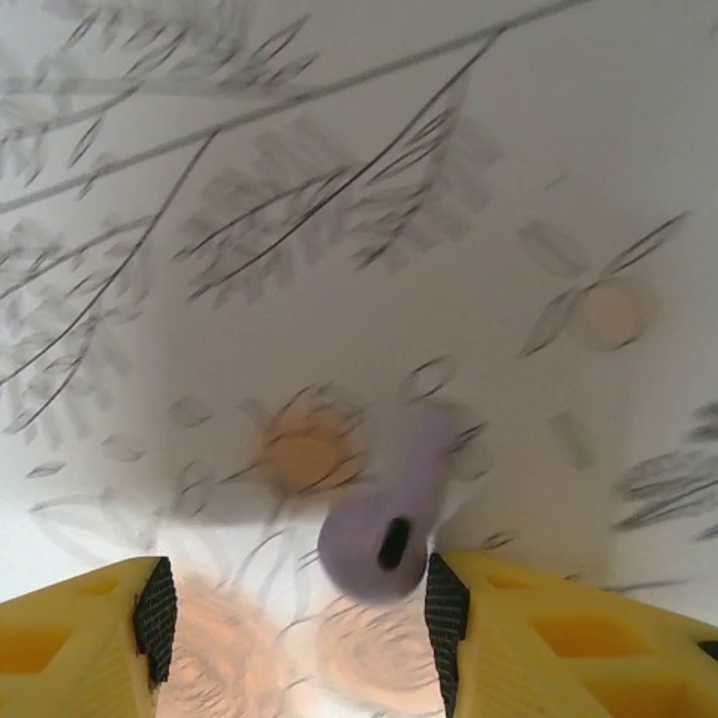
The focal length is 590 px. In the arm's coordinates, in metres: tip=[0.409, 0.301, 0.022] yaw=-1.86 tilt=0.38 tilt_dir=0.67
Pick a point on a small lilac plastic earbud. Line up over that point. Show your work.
Small lilac plastic earbud: pixel (388, 527)
Where the gripper would land: (313, 559)
Offset right in the image ≈ 0.013 m
Offset up in the image ≈ 0.008 m
Image right, in the arm's axes = (cos(yaw), sin(yaw)) = (cos(-1.86), sin(-1.86)) = (-0.285, -0.958)
Image up, in the arm's axes = (-sin(yaw), cos(yaw)) = (0.958, -0.285)
Move = offset right × image right + offset up × image up = 0.013 × (-0.285, -0.958) + 0.008 × (0.958, -0.285) = (0.004, -0.015) m
New position = tip + move = (0.409, 0.301) + (0.004, -0.015) = (0.413, 0.286) m
Distance to move = √(0.004² + (-0.015)²) = 0.016 m
Lined up before moving (within 0.02 m)? 0.016 < 0.02, so yes
